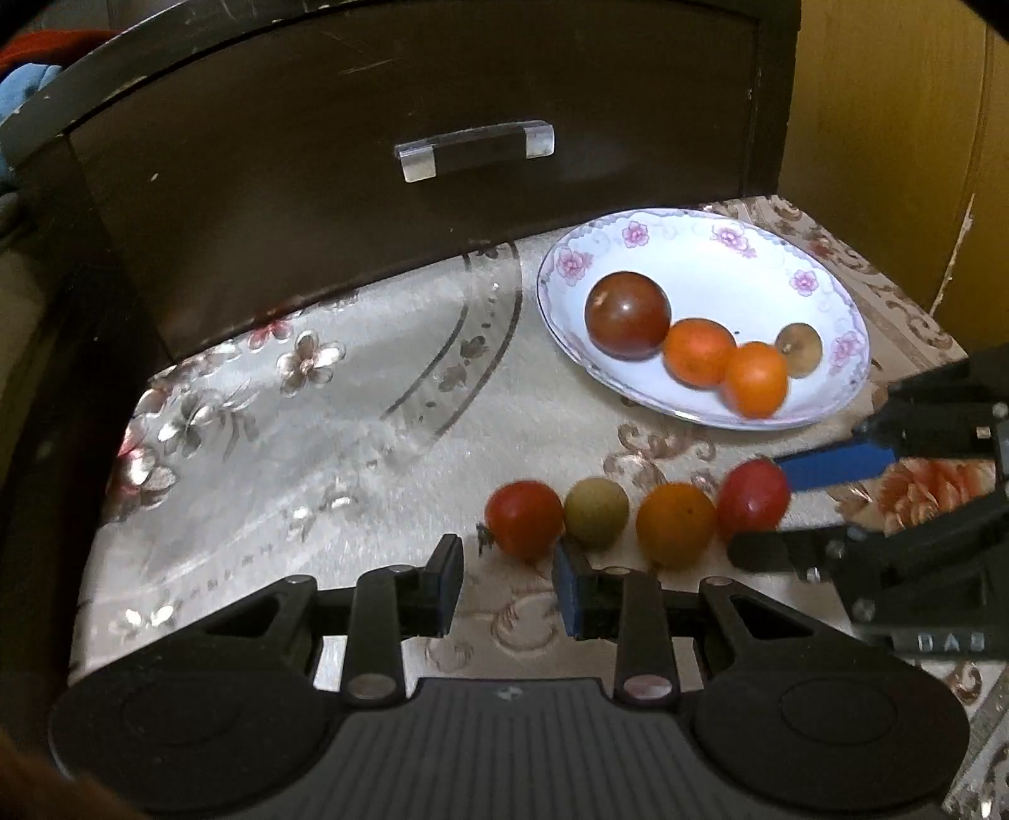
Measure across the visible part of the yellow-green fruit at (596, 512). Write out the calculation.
Actual size ~ 2.4 cm
Edges: (566, 497), (624, 526)
Size in the image = sqrt((624 - 566)**2 + (526 - 497)**2) = 65 px
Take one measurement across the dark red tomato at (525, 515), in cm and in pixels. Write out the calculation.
Actual size ~ 2.8 cm
Edges: (502, 551), (545, 484)
Size in the image = sqrt((545 - 502)**2 + (551 - 484)**2) = 80 px
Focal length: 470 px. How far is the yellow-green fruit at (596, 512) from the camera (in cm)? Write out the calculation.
Depth = focal length * actual size / size in the image = 470 * 2.4 / 65 = 17.4 cm
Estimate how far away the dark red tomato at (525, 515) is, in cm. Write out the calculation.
Depth = focal length * actual size / size in the image = 470 * 2.8 / 80 = 16.4 cm
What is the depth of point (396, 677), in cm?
6.3
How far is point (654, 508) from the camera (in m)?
0.159
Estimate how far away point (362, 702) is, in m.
0.057
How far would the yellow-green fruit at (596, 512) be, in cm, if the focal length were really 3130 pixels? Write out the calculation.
Depth = focal length * actual size / size in the image = 3130 * 2.4 / 65 = 115.6 cm
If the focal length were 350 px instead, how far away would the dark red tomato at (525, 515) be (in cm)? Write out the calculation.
Depth = focal length * actual size / size in the image = 350 * 2.8 / 80 = 12.2 cm
